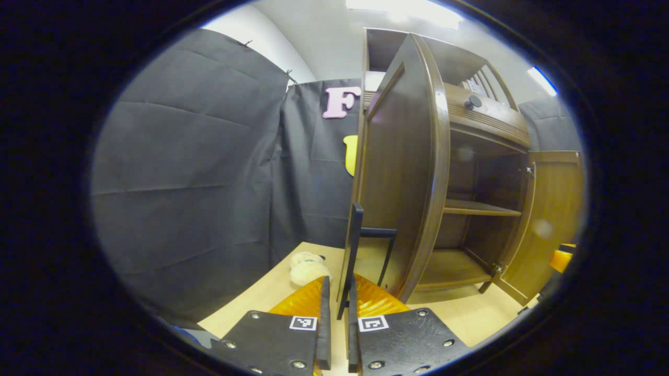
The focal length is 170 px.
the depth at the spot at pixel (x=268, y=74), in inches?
41 inches.
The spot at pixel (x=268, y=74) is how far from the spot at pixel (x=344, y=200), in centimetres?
142 centimetres.
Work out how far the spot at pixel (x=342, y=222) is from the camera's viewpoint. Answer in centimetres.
131 centimetres.
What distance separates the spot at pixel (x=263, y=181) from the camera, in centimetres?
120 centimetres.
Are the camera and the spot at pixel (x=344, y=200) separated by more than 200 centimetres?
No.
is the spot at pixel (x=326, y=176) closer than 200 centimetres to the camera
Yes.
